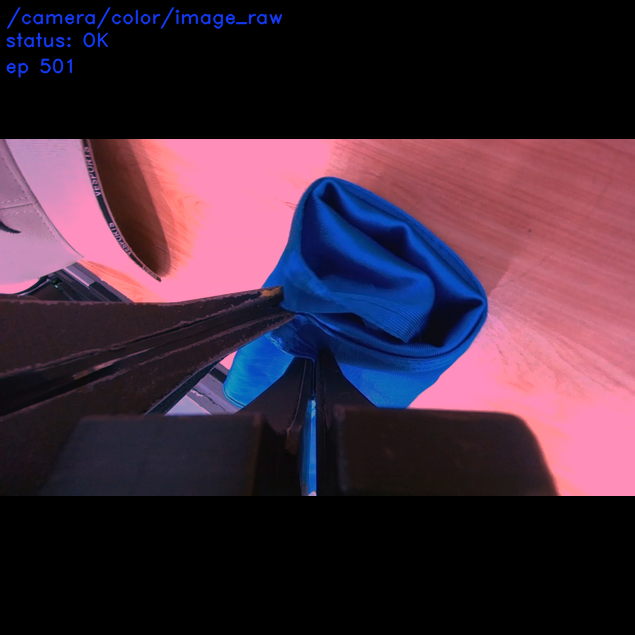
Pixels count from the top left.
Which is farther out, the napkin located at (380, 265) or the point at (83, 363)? The napkin located at (380, 265)
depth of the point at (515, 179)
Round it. Approximately 9 cm
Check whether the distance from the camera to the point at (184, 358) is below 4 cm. No
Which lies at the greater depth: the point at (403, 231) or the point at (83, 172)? The point at (83, 172)
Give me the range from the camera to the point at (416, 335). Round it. Approximately 11 cm
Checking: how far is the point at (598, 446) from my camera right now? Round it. Approximately 13 cm
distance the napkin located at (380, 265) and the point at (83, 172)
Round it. Approximately 16 cm
